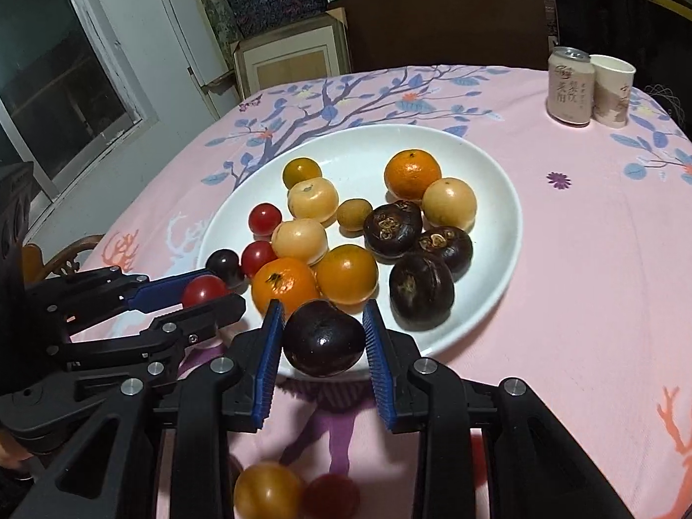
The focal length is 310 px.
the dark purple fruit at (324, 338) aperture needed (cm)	3.0
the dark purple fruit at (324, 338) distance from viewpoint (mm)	105
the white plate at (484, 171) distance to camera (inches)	8.7
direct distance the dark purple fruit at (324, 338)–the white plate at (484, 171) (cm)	19.5
